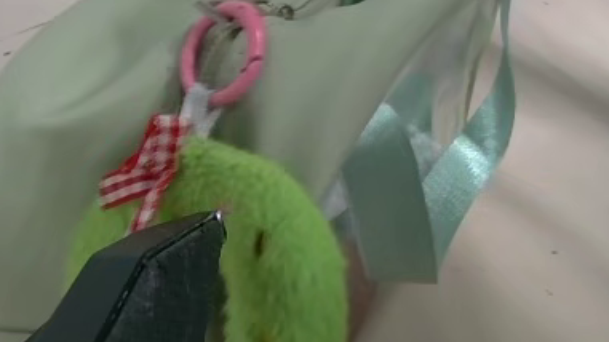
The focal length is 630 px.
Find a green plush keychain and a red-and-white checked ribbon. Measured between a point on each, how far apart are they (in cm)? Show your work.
Green plush keychain: pixel (282, 262), depth ≈ 11.8 cm
Red-and-white checked ribbon: pixel (147, 171), depth ≈ 13.0 cm
Offset in the image plane ≈ 3.5 cm
Depth offset = 13.0 - 11.8 = 1.2 cm
Straight-line distance = √(offset in the image plane² + depth offset²) = √(3.5² + 1.2²) = 3.7 cm
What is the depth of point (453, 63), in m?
0.234
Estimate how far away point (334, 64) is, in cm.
16.3
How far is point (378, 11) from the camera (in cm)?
17.4
